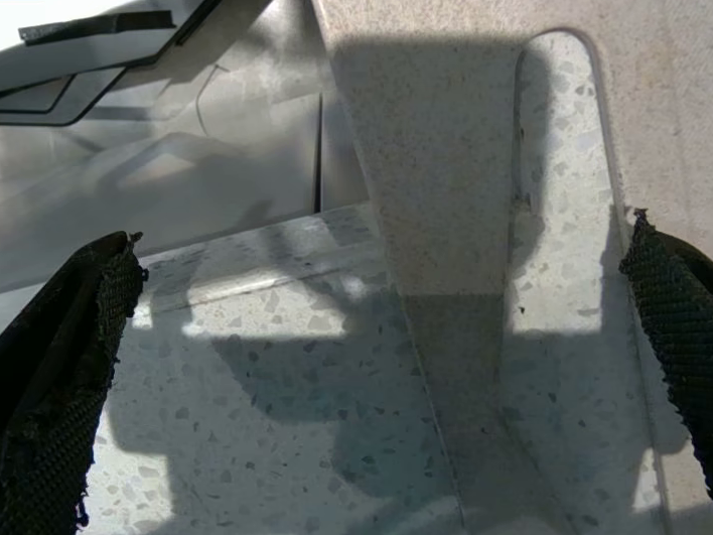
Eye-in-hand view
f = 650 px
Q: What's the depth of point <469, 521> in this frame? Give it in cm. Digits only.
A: 15.8
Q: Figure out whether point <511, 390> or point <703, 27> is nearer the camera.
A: point <703, 27>
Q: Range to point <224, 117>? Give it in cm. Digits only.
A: 92.2
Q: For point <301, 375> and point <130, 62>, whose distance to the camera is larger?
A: point <130, 62>
